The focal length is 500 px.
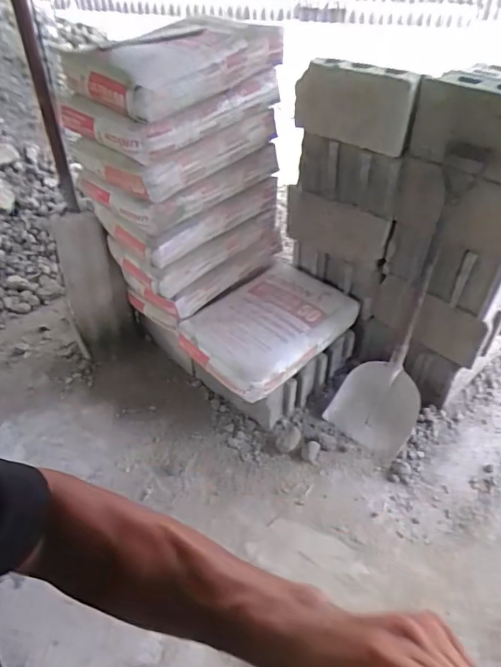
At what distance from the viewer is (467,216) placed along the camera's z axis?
1.41 m

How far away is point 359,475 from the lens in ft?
5.21

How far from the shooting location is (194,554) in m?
0.34

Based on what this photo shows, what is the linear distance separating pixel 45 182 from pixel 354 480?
1.97 m

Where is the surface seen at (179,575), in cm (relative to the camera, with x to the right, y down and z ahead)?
(-4.7, 16.0, 33.2)

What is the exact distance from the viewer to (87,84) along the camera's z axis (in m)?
1.26

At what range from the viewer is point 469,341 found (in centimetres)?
156.5

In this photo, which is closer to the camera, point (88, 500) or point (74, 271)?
point (88, 500)

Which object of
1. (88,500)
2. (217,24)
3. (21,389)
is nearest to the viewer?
(88,500)

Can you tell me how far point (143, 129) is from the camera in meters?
1.27

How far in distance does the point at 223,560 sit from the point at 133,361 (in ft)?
5.59

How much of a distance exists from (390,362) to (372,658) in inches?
60.44

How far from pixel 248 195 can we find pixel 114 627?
4.298 ft

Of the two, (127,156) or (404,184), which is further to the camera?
(404,184)

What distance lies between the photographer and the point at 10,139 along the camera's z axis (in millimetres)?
2449

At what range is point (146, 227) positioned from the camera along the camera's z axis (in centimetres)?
148.6

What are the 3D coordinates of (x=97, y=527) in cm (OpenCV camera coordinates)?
(-10.8, 13.7, 35.3)

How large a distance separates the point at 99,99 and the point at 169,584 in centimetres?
124.8

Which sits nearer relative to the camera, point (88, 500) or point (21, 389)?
point (88, 500)

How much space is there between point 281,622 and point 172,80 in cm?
129.9

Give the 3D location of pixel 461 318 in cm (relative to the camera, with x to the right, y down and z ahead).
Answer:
(65.1, -4.8, 154.8)

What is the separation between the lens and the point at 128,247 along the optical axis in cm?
156.7

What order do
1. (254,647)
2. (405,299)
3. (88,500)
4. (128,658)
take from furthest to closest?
(405,299), (128,658), (88,500), (254,647)
